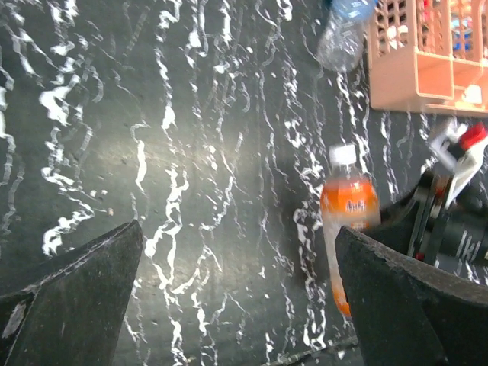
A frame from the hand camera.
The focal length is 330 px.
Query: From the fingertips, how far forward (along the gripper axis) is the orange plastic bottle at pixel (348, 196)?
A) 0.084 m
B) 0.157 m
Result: B)
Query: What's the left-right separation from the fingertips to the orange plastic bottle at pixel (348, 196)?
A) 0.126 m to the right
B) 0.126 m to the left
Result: A)
